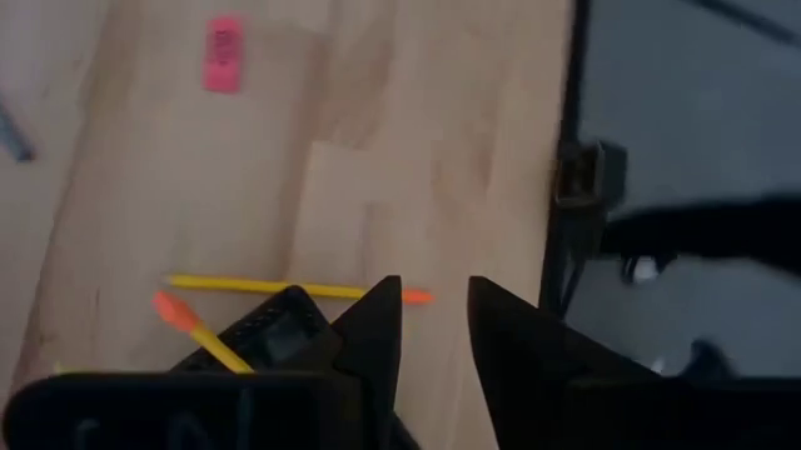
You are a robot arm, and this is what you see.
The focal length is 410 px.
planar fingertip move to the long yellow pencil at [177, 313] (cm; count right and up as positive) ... (-12.1, -5.1)
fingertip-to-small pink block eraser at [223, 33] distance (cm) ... 25.8
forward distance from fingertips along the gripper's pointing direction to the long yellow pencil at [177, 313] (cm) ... 7.4
